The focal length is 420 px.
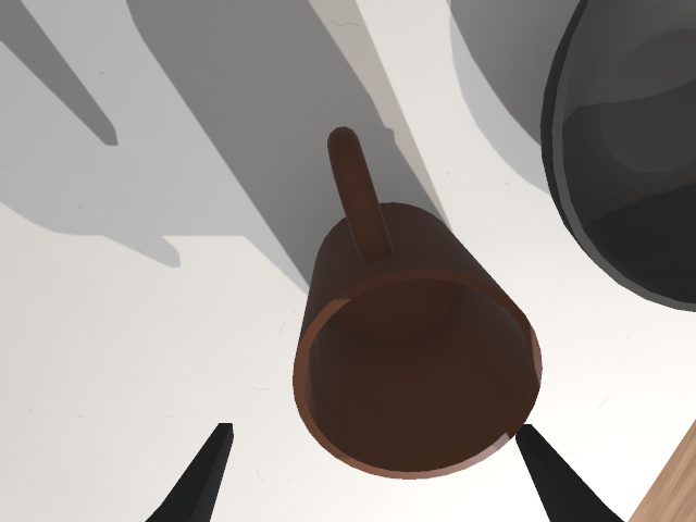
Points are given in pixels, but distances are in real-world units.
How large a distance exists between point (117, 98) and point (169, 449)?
0.181 meters

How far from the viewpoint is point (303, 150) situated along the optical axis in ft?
0.581

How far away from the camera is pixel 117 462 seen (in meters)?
0.233

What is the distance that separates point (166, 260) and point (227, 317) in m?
0.039

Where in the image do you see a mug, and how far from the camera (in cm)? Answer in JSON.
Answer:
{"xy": [407, 339], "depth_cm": 20.1}

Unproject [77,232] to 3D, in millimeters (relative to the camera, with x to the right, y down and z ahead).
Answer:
(-123, -13, 189)

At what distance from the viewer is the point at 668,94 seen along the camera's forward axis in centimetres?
16.6

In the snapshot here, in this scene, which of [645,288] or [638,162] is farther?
[638,162]

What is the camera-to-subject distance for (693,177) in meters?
0.176

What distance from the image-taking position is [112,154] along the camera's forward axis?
177 mm

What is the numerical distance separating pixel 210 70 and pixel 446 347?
15.0cm

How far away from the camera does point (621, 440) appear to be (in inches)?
9.03

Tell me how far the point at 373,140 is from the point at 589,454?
0.209 metres

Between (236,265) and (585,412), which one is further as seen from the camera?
(585,412)

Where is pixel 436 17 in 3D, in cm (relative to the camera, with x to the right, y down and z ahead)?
(3.4, -9.4, 16.1)

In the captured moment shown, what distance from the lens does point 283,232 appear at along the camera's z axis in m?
0.189

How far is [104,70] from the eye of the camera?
16.6 centimetres

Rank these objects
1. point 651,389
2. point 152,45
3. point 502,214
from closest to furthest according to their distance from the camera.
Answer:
point 152,45 < point 502,214 < point 651,389
